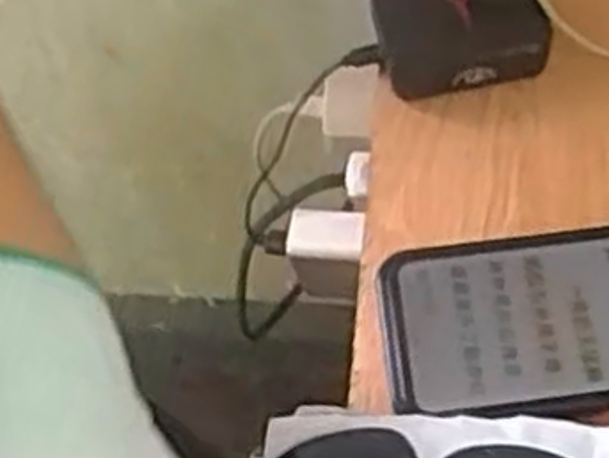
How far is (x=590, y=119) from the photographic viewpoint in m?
0.574

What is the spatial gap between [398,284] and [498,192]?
66 millimetres

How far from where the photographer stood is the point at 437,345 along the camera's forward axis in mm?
511

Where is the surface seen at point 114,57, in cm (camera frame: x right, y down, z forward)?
(-13.2, -12.0, 90.8)

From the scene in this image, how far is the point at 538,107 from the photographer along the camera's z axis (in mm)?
583

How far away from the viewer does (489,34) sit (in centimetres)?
58.0

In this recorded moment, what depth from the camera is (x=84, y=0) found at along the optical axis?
86.6 cm

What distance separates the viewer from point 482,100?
0.579m

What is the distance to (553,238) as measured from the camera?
526 mm

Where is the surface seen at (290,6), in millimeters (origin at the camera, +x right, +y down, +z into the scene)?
(-9, -153, 874)

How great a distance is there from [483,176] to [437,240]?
3.9 centimetres

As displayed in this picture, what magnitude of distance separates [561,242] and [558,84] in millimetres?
92

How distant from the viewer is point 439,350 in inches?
20.08

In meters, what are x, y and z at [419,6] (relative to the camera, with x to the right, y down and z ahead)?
(0.055, -0.105, 0.590)

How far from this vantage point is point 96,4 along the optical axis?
0.868 metres

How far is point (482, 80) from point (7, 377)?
0.373 metres
